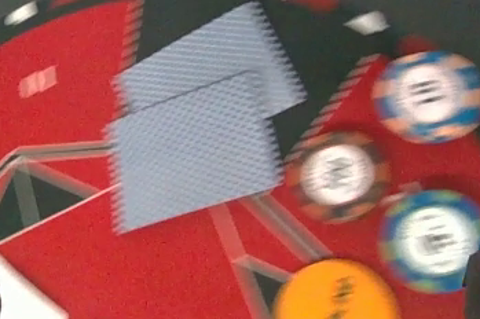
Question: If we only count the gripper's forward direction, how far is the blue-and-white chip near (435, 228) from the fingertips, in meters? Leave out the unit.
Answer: 0.101

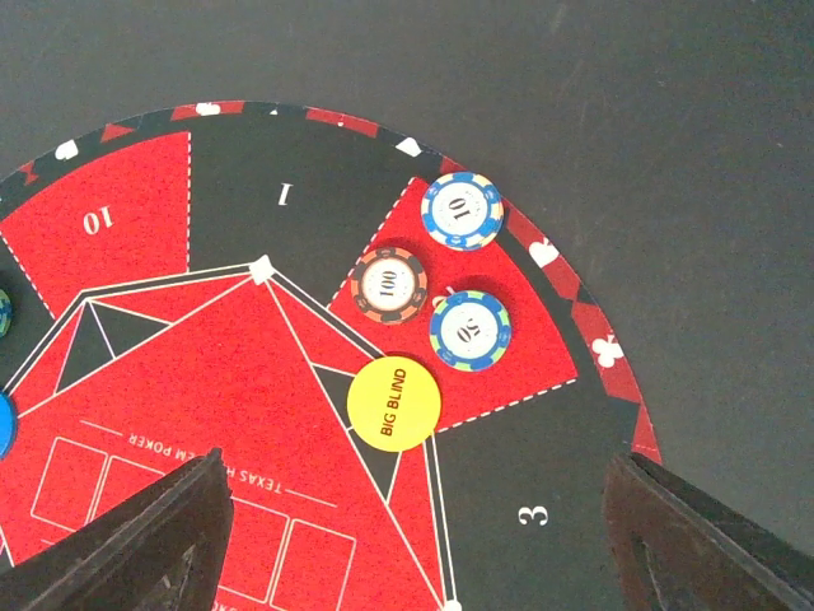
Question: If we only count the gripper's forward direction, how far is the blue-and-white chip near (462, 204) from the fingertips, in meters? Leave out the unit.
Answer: 0.183

